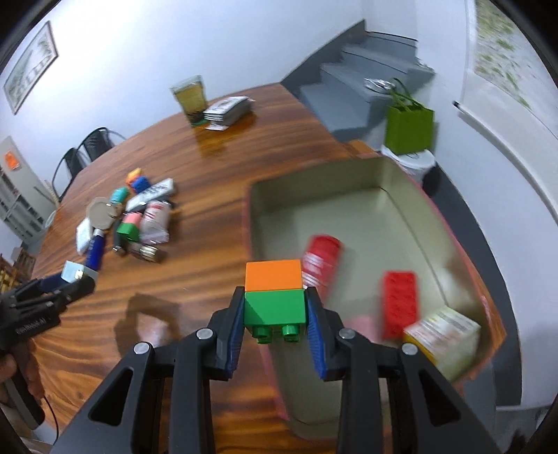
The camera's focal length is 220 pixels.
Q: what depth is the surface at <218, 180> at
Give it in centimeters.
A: 33.2
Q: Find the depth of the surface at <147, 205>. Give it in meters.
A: 0.302
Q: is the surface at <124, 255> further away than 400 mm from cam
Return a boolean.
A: False
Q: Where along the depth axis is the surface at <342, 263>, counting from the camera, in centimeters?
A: 21.4
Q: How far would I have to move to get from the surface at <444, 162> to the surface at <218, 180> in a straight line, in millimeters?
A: 1256
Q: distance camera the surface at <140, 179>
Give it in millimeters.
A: 341
